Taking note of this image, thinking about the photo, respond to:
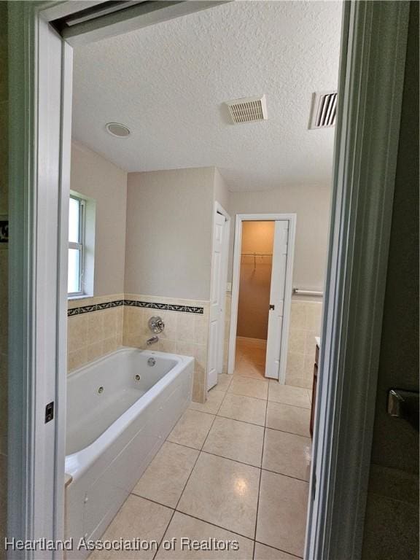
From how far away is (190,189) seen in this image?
239cm

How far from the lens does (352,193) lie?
0.45 meters

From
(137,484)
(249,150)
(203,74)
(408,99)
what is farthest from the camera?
(249,150)

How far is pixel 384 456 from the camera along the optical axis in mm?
460

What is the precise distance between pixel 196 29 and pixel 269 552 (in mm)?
2510

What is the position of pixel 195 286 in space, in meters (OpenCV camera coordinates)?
(-0.16, 0.07, 2.43)

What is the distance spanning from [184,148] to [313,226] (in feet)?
5.81

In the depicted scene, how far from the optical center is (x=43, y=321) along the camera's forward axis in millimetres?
734

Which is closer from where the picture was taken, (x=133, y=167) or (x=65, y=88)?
(x=65, y=88)

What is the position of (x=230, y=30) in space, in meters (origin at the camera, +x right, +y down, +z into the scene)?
(0.09, -1.07, 0.98)

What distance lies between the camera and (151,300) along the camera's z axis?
2578 millimetres

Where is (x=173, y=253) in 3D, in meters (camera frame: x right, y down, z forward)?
(-0.39, -0.29, 2.48)

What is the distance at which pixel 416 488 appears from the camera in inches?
17.6

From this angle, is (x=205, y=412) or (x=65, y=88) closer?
(x=65, y=88)

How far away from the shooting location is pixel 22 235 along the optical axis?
0.71 m

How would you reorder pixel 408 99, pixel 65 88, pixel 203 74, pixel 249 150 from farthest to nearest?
pixel 249 150, pixel 203 74, pixel 65 88, pixel 408 99

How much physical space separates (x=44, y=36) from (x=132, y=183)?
1.95 meters

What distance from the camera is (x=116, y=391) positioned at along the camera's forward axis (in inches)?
92.7

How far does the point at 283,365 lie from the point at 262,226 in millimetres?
2684

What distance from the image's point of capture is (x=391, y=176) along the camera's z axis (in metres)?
0.43

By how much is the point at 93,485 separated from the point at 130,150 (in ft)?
7.79

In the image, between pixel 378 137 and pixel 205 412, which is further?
pixel 205 412

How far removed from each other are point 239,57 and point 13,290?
1390 millimetres
